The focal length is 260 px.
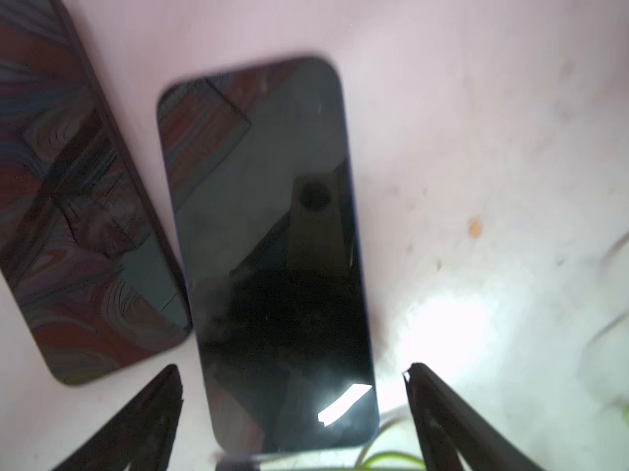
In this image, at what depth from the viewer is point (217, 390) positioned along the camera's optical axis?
11.2 cm

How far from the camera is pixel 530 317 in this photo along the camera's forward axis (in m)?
0.11

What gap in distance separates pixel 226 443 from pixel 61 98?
0.15 meters

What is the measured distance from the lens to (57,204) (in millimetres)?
100

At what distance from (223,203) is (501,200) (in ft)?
0.36

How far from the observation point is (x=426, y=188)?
4.24 inches

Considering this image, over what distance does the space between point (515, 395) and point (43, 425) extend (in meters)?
0.21

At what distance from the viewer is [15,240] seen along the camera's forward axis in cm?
10.1

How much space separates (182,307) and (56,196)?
0.07m

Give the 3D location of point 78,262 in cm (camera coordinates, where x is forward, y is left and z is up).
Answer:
(10.3, 9.9, -1.1)

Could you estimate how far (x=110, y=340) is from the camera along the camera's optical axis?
0.352 ft

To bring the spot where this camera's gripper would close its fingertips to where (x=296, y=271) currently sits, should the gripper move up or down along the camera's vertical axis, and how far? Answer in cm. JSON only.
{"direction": "up", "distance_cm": 3.6}

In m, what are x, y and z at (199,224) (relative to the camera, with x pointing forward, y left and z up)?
(0.104, 0.047, 0.004)

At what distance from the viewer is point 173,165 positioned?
0.10 metres

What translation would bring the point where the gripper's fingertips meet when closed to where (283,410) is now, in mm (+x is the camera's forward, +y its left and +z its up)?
(17, 6, -21)

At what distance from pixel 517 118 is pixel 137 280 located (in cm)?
16.2

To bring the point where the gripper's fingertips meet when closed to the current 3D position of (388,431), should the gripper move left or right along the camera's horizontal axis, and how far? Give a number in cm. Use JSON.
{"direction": "right", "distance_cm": 3.9}

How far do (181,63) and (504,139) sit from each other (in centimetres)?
12.9

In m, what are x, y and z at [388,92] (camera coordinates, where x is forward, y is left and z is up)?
(0.103, -0.028, 0.052)

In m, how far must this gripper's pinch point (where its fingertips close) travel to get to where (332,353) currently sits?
0.02

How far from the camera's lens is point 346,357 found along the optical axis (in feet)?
0.36

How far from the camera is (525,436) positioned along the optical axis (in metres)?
0.12
